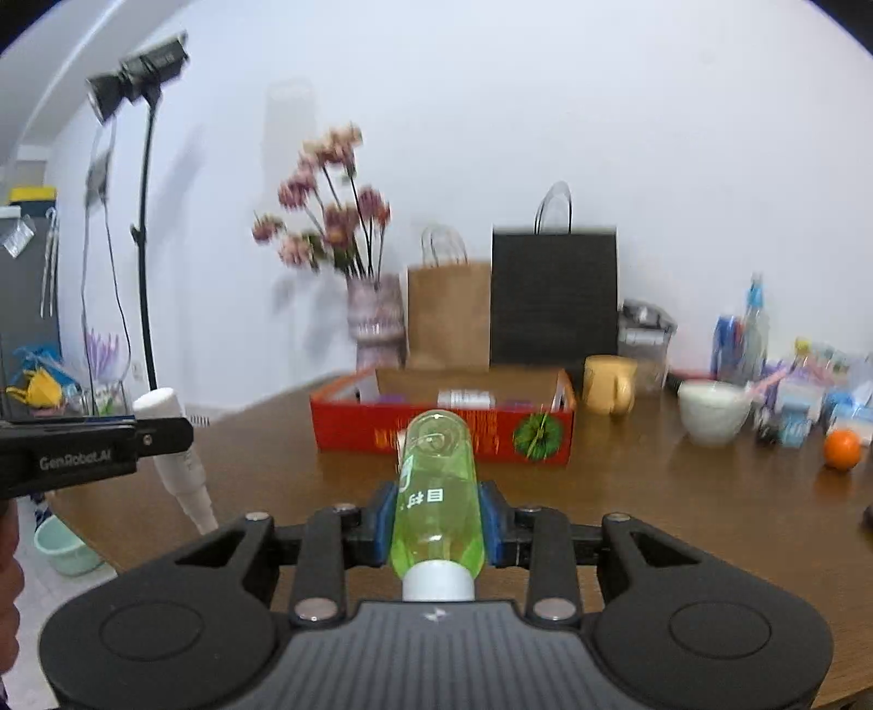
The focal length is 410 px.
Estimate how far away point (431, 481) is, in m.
0.13
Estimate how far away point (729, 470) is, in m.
0.39
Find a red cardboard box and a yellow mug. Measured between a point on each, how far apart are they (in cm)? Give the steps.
Red cardboard box: pixel (359, 413), depth: about 48.5 cm
Yellow mug: pixel (607, 390), depth: about 62.0 cm
Difference across the image: about 37.1 cm
Depth difference = 62.0 - 48.5 = 13.5 cm
Straight-line distance = sqrt(difference across the image^2 + depth difference^2) = sqrt(37.1^2 + 13.5^2) = 39.5 cm
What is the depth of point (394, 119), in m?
0.84
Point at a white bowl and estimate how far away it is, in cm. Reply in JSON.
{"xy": [713, 410], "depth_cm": 44.6}
